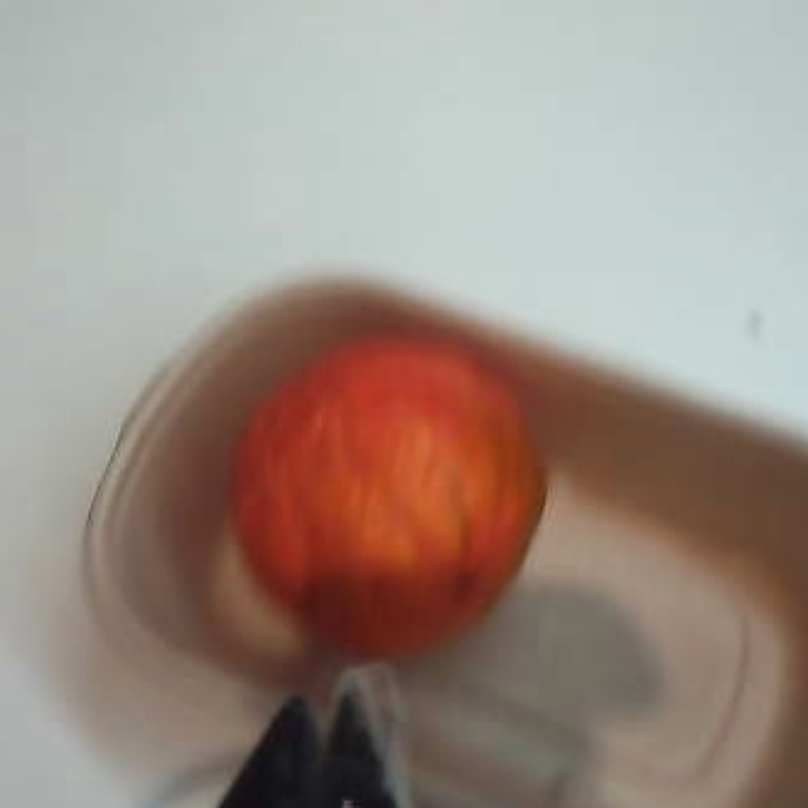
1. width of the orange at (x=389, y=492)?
roughly 7.1cm
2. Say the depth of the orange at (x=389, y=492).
roughly 23.9cm
